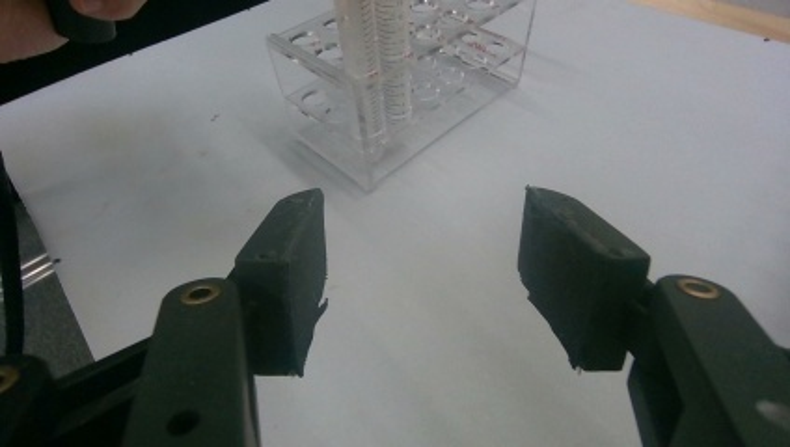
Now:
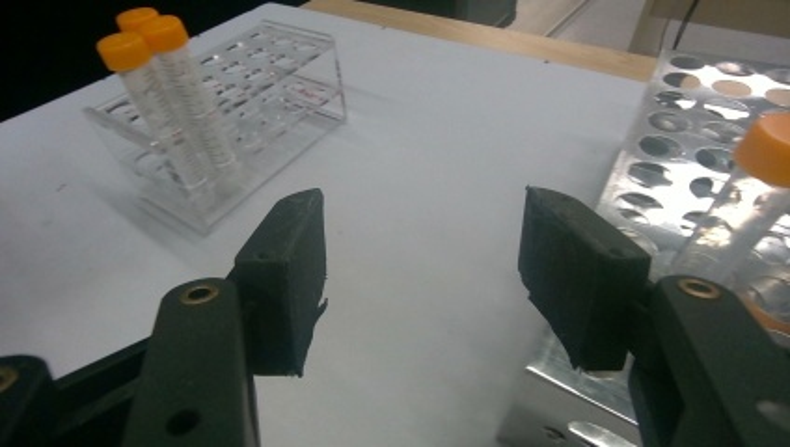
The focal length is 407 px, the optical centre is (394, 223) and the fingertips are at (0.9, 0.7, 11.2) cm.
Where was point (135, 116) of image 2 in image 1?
[319, 50]
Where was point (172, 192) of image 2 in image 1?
[336, 140]
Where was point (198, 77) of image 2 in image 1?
[405, 10]
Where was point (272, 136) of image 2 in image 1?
[453, 92]
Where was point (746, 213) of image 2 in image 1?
out of view
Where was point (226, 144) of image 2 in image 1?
[408, 94]
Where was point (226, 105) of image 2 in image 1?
[420, 49]
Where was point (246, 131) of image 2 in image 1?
[420, 82]
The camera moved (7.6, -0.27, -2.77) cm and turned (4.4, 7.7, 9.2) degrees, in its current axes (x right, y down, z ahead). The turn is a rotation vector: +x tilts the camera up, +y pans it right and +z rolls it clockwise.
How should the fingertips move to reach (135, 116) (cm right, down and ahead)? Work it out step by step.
Match in image 1: (319, 50)
Lens distortion: small
With the camera's turn undone = (319, 50) rotated by (-4.4, -7.7, -9.2) degrees = (239, 98)
Disparity in x = 239 − 135 = 104 px
Pixels from centre = 239 − 394 = -155 px
Depth = (focal length × move right − pixels from centre × move ahead) ÷ disparity = (407 × 7.6 − (-155) × (-2.77)) ÷ 104 = (3093.2 − 429.35) ÷ 104 = 2663.85 ÷ 104 = 25.6 cm
Right of the camera ≈ -16.5 cm
Down from the camera ≈ -6.8 cm
Offset = (right, down, depth) − fingertips = (-16.5, -6.8, 25.6) − (0.9, 0.7, 11.2) = (-17.4, -7.5, 14.4) cm
Would closing now pinch that exact spot? no
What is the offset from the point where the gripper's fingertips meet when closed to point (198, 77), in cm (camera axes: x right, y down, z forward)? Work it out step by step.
Match in image 1: (405, 10)
Lens distortion: small
With the camera's turn undone = (405, 10) rotated by (-4.4, -7.7, -9.2) degrees = (320, 52)
Disparity in x = 320 − 198 = 122 px
Pixels from centre = 320 − 394 = -74 px
Depth = (focal length × move right − pixels from centre × move ahead) ÷ disparity = (407 × 7.6 − (-74) × (-2.77)) ÷ 122 = (3093.2 − 204.98) ÷ 122 = 2888.22 ÷ 122 = 23.7 cm
Right of the camera ≈ -11.5 cm
Down from the camera ≈ -8.6 cm
Offset = (right, down, depth) − fingertips = (-11.5, -8.6, 23.7) − (0.9, 0.7, 11.2) = (-12.4, -9.3, 12.5) cm
Would closing now pinch that exact spot? no
